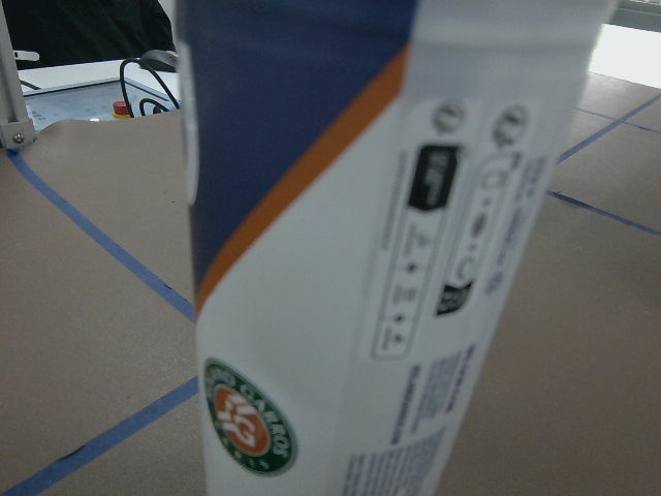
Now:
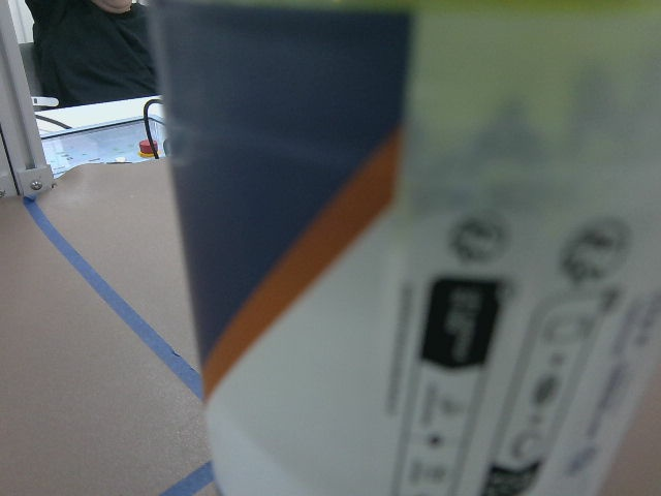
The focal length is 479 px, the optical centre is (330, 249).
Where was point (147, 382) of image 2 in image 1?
[143, 310]
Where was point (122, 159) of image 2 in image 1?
[96, 120]
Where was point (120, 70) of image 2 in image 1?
[88, 32]
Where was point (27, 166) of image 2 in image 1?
[9, 119]
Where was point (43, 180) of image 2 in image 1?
[26, 133]
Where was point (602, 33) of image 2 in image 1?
out of view
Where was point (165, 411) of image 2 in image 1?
[162, 333]
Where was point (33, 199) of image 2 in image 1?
[16, 152]
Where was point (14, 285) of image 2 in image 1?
[8, 228]
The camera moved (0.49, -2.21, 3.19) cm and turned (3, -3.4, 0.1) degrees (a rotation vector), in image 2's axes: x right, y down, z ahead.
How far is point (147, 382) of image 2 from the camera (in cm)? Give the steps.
Match in image 1: (143, 310)
Lens distortion: small
With the camera's turn undone = (143, 310) rotated by (-3, 3.4, -0.1) degrees = (174, 334)
Shift in y = 334 - 382 = -48 px
Pixels from centre = 334 - 249 = 85 px
Depth = (focal length * move down - pixels from centre * move ahead) / shift = (479 * (-2.21) - 85 * 3.19) / (-48) = (-1058.59 - 271.15) / (-48) = -1329.74 / (-48) = 27.7 cm
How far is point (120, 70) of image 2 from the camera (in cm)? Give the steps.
Match in image 1: (88, 32)
Lens distortion: small
With the camera's turn undone = (88, 32) rotated by (-3, 3.4, -0.1) degrees = (127, 67)
Shift in x = 127 - 120 = 7 px, too small to triangulate
Depth ≈ 136.2 cm
